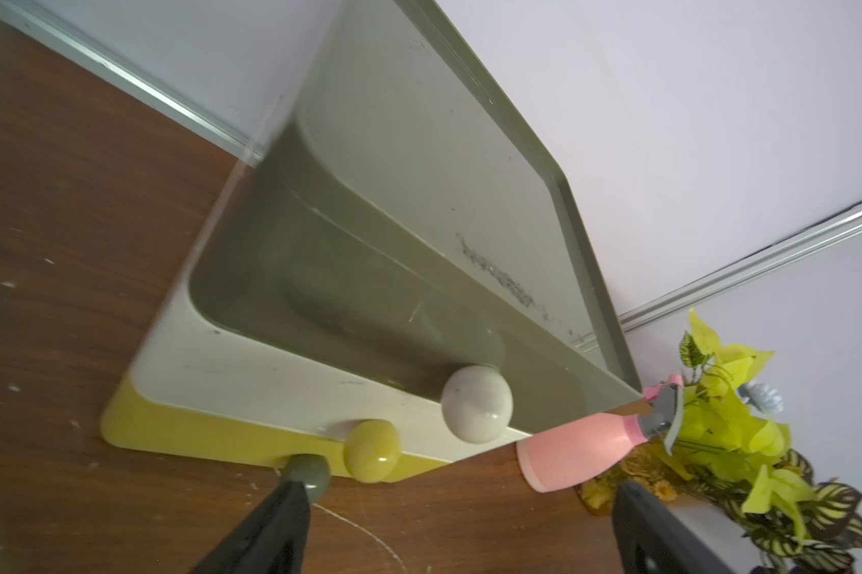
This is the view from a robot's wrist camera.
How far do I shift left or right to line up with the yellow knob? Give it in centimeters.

4.7 cm to the left

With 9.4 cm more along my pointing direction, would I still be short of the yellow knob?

nope

